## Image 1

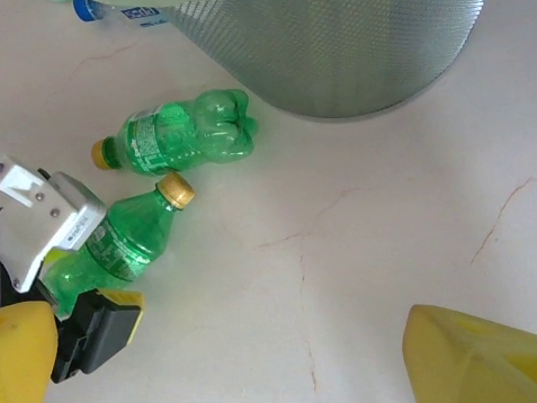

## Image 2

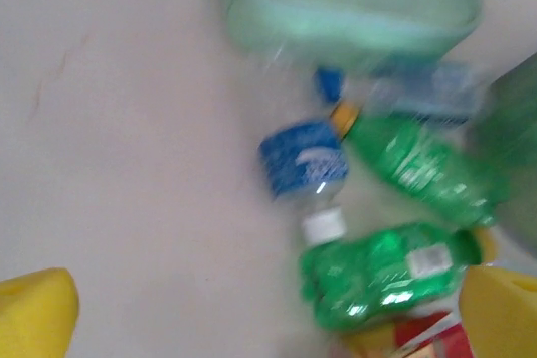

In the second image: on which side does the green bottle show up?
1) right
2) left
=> 1)
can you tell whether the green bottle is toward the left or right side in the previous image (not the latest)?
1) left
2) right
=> 1)
